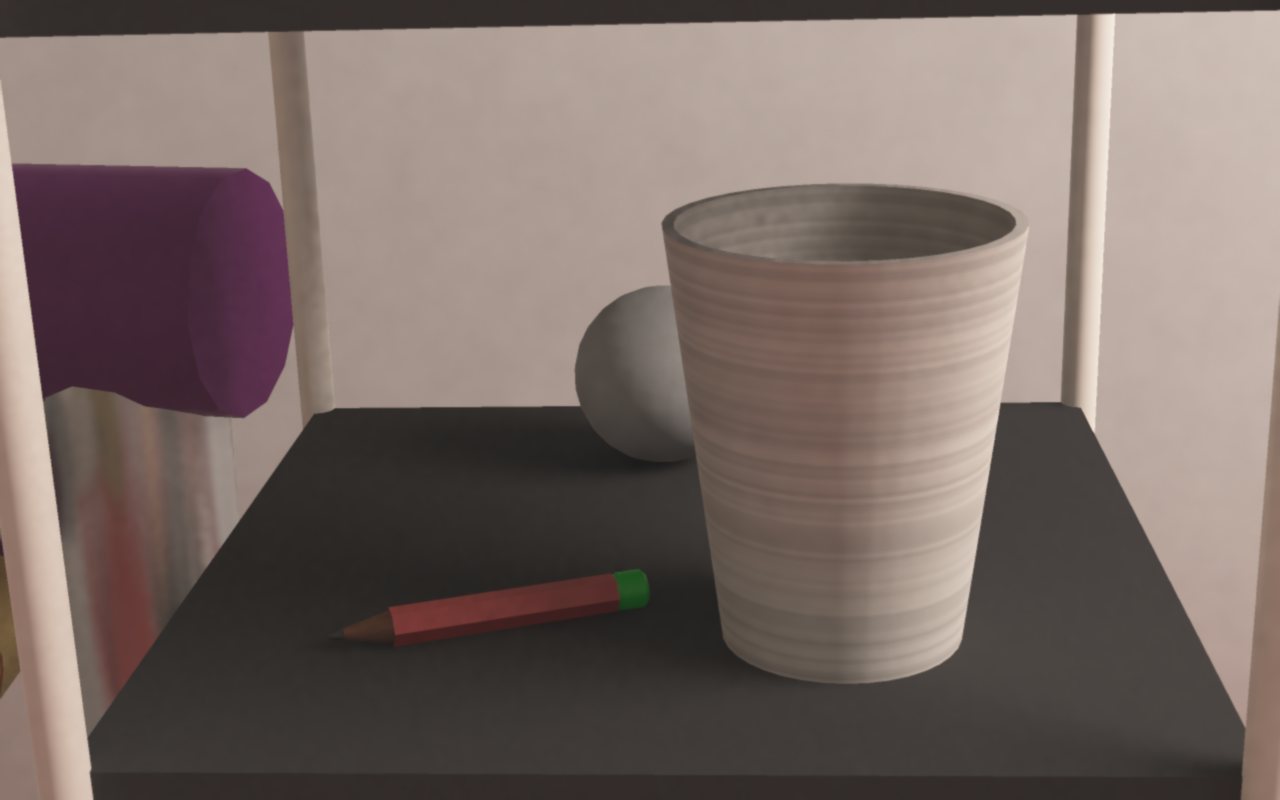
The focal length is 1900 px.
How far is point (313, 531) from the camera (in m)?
0.567
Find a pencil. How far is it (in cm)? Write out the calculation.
Position in the image: (501, 609)
Endpoints: (327, 637), (648, 586)
Size in pixels = √((648 − 327)² + (637 − 586)²) = 325 px
True size ≈ 8.5 cm
Depth = focal length × true size / size in pixels = 1900 × 8.5 / 325 = 49.7 cm
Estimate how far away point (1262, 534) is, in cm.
39.6
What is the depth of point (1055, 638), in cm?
48.3
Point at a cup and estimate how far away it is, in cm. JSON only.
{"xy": [844, 413], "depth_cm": 43.1}
